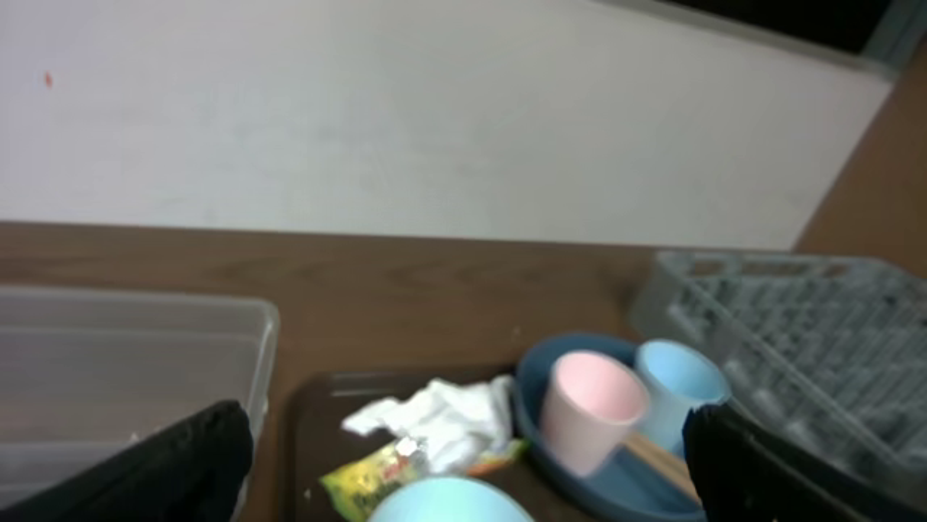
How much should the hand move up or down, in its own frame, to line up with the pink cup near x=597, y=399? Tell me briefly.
Move 8.3 inches down.
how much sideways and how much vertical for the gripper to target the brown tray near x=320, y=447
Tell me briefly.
Roughly 4.6 inches to the left and 8.9 inches down.
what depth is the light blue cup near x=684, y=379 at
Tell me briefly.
17.1 inches, roughly.
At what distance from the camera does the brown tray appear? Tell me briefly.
14.7 inches or so.
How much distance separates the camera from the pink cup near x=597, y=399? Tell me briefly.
It's about 15.8 inches away.
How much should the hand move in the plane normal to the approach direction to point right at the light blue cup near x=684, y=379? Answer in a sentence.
The gripper should go 7.9 inches to the right and 8.5 inches down.
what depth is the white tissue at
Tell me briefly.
The camera is 16.0 inches from the white tissue.
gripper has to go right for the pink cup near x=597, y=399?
yes
